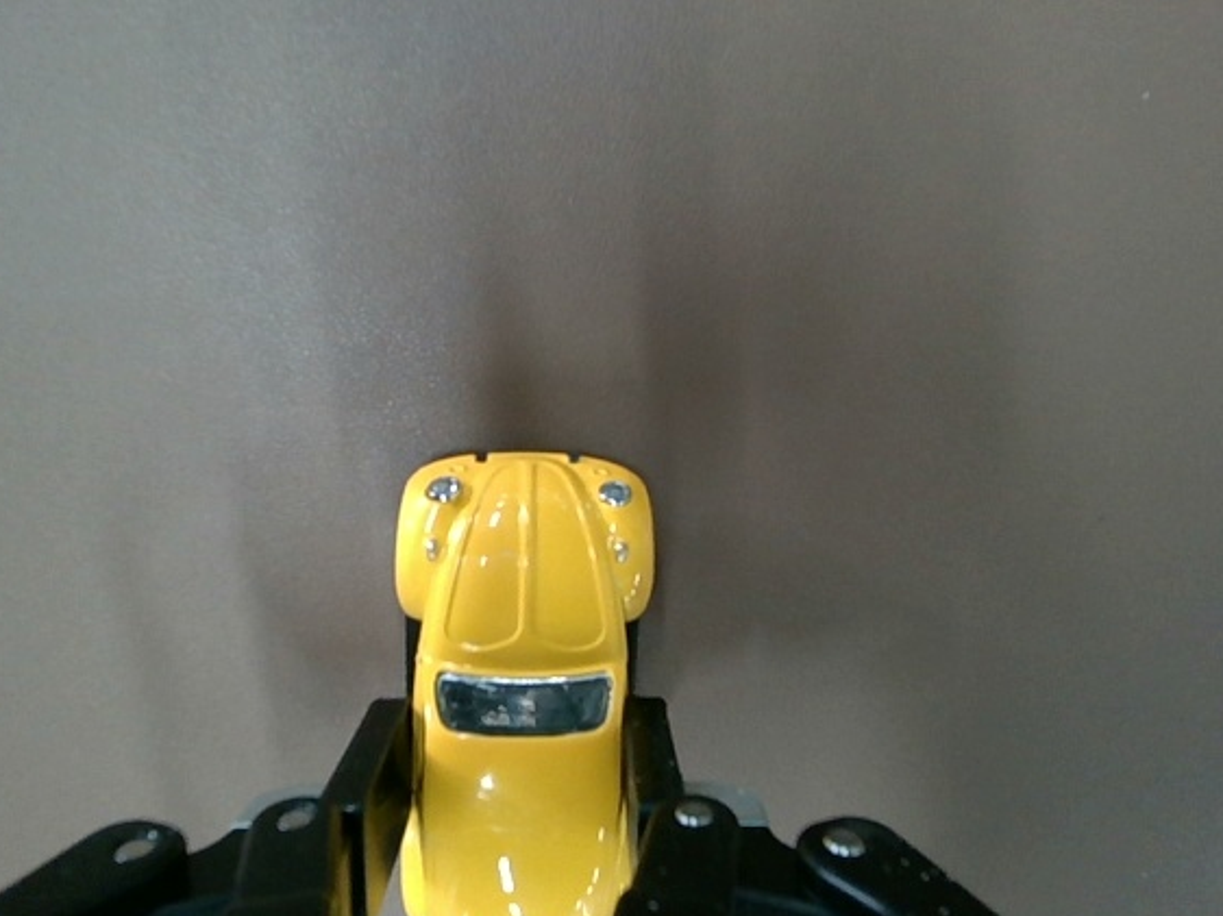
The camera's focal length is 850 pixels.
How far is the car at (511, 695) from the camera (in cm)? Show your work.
Actual size ~ 3.6 cm
Edge pixels: (412, 695), (625, 695)
Apparent size = 625 - 412 = 213 px
Depth = focal length * actual size / apparent size = 850 * 3.6 / 213 = 14.4 cm
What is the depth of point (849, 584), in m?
0.17
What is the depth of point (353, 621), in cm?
16.6
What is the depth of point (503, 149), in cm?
15.2
